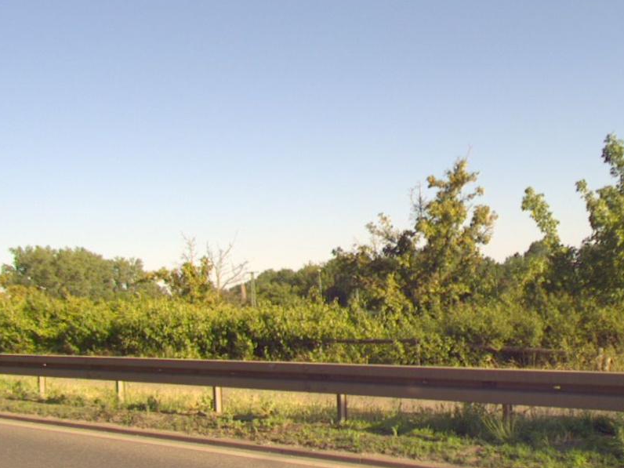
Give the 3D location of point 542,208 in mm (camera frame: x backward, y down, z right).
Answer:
(-13375, -442, 4041)

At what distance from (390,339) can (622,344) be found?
3681 mm

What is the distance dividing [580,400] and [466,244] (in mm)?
9204

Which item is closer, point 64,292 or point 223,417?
point 223,417

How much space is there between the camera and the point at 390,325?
14.0 meters

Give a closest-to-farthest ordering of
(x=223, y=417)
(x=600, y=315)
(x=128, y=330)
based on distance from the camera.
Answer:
(x=223, y=417), (x=600, y=315), (x=128, y=330)

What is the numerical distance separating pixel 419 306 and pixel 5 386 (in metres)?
7.57

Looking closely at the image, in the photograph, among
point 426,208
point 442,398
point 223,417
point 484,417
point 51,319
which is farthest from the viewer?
point 51,319

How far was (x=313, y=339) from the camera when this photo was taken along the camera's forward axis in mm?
14025

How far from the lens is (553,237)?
44.2 ft

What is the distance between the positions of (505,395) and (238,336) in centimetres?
944

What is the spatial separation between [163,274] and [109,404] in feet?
48.3

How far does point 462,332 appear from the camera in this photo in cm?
1188

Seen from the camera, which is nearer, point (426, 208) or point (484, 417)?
point (484, 417)

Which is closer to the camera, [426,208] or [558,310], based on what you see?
[558,310]

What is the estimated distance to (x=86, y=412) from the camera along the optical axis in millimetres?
10279

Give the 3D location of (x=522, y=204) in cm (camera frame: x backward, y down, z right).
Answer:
(-1342, -51, 369)

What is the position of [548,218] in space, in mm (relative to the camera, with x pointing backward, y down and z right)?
(-13427, -287, 4163)

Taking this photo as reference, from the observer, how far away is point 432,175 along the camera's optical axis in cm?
1563

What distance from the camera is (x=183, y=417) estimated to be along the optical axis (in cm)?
914

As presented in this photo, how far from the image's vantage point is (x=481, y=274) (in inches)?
624

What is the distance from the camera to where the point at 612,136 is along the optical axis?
14.0 meters

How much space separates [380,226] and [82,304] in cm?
926
